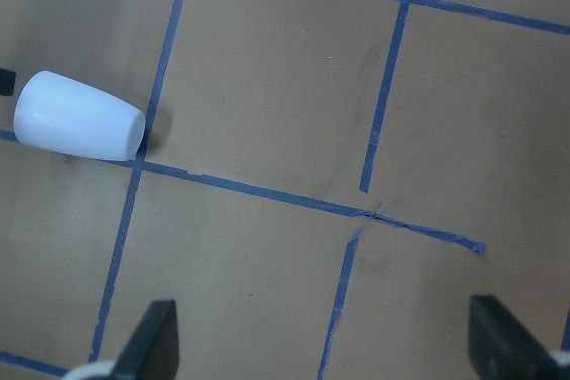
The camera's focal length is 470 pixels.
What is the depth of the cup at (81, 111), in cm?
46.3
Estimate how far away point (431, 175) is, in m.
0.500
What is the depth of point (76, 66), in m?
0.526
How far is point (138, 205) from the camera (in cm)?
51.5
